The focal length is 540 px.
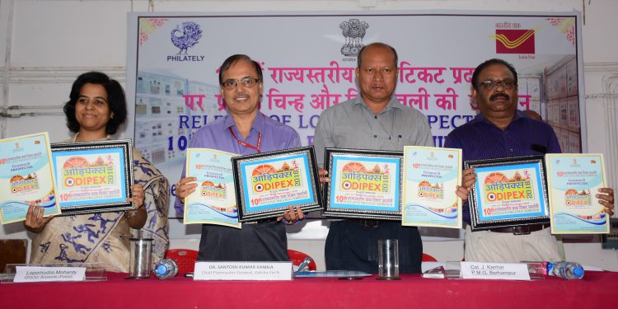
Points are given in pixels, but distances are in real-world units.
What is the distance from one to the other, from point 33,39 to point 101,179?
11.7ft

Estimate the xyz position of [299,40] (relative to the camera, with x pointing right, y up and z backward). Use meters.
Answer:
(-0.10, 1.15, -5.50)

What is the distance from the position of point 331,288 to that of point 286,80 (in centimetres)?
350

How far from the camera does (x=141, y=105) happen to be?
5.41 m

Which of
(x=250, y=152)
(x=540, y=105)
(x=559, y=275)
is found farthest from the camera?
(x=540, y=105)

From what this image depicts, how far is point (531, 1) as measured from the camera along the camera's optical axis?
5.59 meters

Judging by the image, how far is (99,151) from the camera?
2.96 m

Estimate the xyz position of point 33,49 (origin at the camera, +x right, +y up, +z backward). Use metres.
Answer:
(-2.90, 1.10, -5.73)

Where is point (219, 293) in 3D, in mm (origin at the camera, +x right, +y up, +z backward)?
(-371, -578, -2262)

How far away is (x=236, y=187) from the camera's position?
2885 mm

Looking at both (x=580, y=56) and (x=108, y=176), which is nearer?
(x=108, y=176)

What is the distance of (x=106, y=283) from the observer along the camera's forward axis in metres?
2.31

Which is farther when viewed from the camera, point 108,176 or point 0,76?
point 0,76

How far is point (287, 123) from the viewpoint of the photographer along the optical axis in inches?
217

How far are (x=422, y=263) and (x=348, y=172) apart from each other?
4.07 feet

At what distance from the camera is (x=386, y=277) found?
2.46 meters

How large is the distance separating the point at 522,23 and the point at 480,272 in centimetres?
379

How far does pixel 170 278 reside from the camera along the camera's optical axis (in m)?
2.53

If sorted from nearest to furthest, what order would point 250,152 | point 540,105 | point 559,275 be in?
point 559,275 → point 250,152 → point 540,105

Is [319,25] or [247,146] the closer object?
[247,146]

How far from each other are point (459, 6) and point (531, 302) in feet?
13.2

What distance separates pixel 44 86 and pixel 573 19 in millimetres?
5454

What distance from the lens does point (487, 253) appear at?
3426 mm
